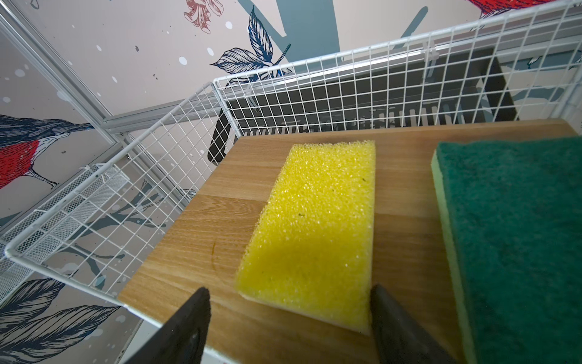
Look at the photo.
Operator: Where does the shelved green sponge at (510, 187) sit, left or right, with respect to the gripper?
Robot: Right
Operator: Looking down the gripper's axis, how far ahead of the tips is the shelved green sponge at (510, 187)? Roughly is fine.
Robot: 0.03 metres
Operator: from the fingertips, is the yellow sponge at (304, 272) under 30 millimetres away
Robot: Yes
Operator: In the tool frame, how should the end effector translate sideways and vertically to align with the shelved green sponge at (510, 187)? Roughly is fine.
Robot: 0.11 metres to the right / 0.04 metres up
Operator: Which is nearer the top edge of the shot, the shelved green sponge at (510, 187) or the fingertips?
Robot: The shelved green sponge at (510, 187)
